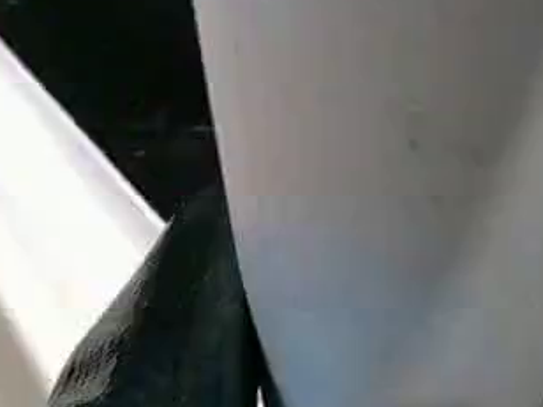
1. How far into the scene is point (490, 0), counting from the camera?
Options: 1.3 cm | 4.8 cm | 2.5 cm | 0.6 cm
4.8 cm
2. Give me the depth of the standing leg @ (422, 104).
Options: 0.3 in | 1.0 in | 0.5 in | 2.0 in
2.0 in
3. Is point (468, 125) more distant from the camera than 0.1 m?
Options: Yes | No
No
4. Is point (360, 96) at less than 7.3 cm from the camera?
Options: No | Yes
Yes
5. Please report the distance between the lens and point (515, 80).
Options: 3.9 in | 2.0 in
2.0 in
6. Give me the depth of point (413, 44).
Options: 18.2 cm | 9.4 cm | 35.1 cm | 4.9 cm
4.9 cm
